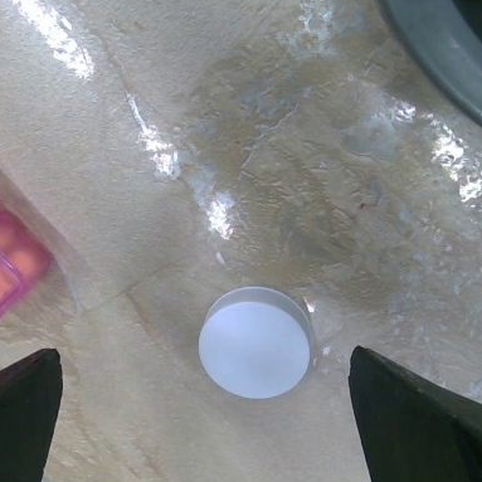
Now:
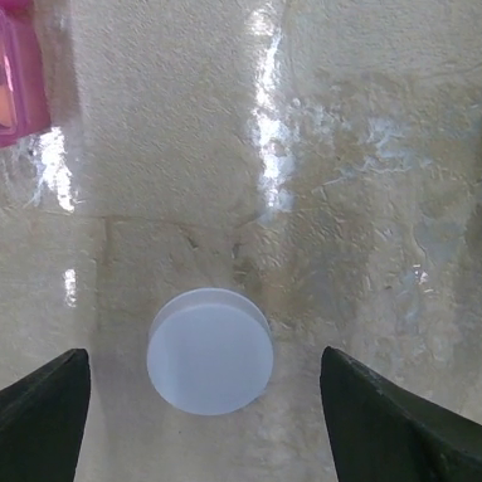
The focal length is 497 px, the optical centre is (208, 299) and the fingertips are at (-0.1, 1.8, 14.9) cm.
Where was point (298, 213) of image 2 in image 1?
[241, 200]
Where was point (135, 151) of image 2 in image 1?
[108, 238]
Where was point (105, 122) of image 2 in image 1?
[79, 233]
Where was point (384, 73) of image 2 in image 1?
[219, 59]
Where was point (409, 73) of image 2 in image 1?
[237, 43]
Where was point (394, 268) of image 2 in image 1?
[354, 187]
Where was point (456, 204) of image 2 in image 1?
[362, 101]
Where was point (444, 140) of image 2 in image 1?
[307, 63]
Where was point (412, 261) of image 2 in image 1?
[364, 171]
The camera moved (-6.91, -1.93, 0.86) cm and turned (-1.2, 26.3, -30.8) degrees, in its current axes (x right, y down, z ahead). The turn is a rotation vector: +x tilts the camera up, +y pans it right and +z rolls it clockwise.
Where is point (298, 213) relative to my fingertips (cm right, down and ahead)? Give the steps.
Same point in image 1: (241, 200)
Lens distortion: small
Corrected for the turn = (241, 200) rotated by (1.2, -26.3, 30.8) degrees = (68, 154)
Disparity in x = 68 - 298 = -230 px
Pixels from centre = 68 - 208 = -140 px
Depth = (focal length * move right - pixels from centre * move ahead) / disparity = (497 * (-6.91) - (-140) * 0.86) / (-230) = (-3434.27 - (-120.4)) / (-230) = -3313.87 / (-230) = 14.4 cm
Right of the camera = (x - centre x) * depth / focal length = (298 - 208) * 14.4 / 497 = 2.6 cm
Down from the camera = (y - centre y) * depth / focal length = (213 - 299) * 14.4 / 497 = -2.5 cm
Offset = (right, down, depth) - fingertips = (2.6, -2.5, 14.4) - (-0.1, 1.8, 14.9) = (2.7, -4.3, -0.5) cm
Is that point where the fingertips would close? no
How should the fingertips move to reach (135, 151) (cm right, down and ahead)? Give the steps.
Same point in image 1: (108, 238)
Lens distortion: small
Corrected for the turn = (108, 238) rotated by (1.2, -26.3, 30.8) degrees = (-98, 93)
Disparity in x = -98 - 135 = -233 px
Pixels from centre = -98 - 208 = -306 px
Depth = (focal length * move right - pixels from centre * move ahead) / disparity = (497 * (-6.91) - (-306) * 0.86) / (-233) = (-3434.27 - (-263.16)) / (-233) = -3171.11 / (-233) = 13.6 cm
Right of the camera = (x - centre x) * depth / focal length = (135 - 208) * 13.6 / 497 = -2.0 cm
Down from the camera = (y - centre y) * depth / focal length = (151 - 299) * 13.6 / 497 = -4.0 cm
Offset = (right, down, depth) - fingertips = (-2.0, -4.0, 13.6) - (-0.1, 1.8, 14.9) = (-1.9, -5.8, -1.3) cm
Is that point where the fingertips would close? no
